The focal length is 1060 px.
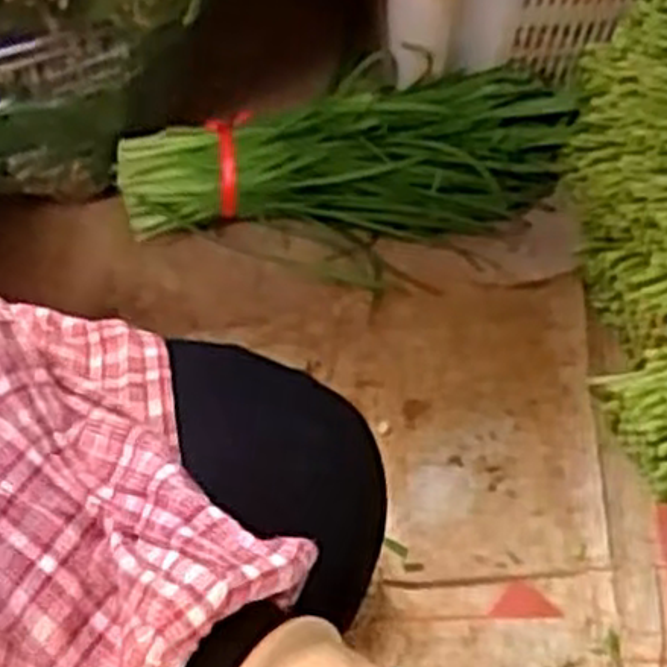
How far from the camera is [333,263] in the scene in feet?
3.171

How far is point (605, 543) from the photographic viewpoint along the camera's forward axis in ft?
2.747

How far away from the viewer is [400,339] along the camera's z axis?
925 mm

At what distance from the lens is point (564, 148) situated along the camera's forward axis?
969 millimetres

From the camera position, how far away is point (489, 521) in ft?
2.779

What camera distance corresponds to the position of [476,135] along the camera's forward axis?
3.095ft

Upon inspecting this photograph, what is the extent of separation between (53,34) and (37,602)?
0.614 m

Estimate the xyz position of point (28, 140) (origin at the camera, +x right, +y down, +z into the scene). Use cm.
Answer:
(-25.5, -16.3, 89.3)

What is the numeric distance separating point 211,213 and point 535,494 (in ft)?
1.201

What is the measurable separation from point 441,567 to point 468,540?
1.20 inches

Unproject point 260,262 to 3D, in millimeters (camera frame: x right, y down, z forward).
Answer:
(-65, -65, 955)

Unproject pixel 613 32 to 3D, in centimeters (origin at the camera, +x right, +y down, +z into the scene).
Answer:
(24.6, -26.5, 91.6)

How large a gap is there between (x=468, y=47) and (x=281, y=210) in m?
0.221

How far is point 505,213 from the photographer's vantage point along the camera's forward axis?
3.218 feet

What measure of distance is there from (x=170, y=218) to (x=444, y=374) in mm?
275

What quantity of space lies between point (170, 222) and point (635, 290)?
1.325ft

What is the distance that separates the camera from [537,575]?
0.829m

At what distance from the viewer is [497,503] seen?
85.2cm
